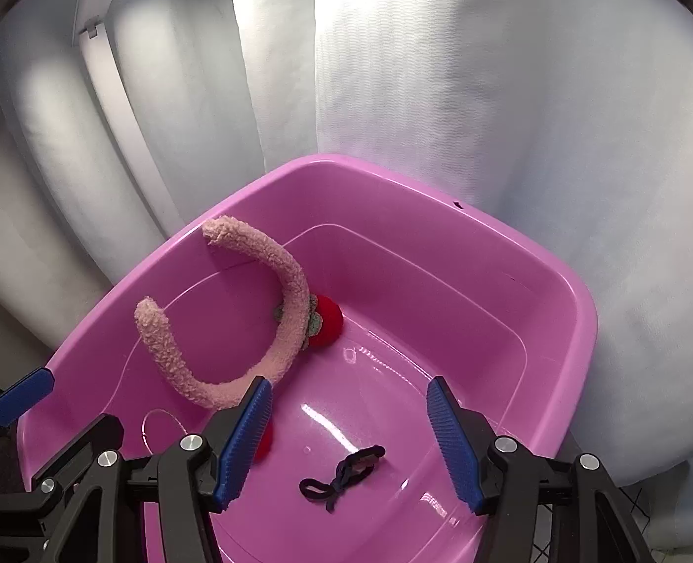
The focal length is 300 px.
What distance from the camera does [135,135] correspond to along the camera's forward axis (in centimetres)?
24.8

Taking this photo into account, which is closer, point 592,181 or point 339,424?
point 592,181

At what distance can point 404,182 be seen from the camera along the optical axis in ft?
0.669

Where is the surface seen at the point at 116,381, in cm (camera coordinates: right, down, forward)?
(-18.4, 7.4, 18.1)

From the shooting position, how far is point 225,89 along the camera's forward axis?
0.971ft

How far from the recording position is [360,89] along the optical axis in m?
0.171

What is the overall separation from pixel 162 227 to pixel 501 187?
0.382 metres

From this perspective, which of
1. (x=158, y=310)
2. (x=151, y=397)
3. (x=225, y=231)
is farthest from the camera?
(x=151, y=397)

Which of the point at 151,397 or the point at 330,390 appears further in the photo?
the point at 330,390

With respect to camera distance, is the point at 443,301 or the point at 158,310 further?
the point at 443,301

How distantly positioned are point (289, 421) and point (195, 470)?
0.239 metres

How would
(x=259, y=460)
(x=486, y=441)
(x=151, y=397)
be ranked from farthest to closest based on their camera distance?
1. (x=259, y=460)
2. (x=151, y=397)
3. (x=486, y=441)

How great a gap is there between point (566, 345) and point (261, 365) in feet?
0.822

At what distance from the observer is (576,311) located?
5.10 inches

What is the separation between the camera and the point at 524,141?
15.6 centimetres

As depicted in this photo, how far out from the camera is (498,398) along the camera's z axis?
7.63 inches

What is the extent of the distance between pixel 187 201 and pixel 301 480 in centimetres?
35.4

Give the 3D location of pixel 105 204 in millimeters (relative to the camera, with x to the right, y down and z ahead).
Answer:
(-271, -96, 257)

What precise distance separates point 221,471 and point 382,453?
0.230 metres

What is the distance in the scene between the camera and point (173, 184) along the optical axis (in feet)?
1.054

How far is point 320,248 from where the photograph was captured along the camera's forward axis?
0.293 m

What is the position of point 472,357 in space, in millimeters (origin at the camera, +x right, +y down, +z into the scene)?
(111, 65, 243)

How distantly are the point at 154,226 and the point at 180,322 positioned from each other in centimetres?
22.2
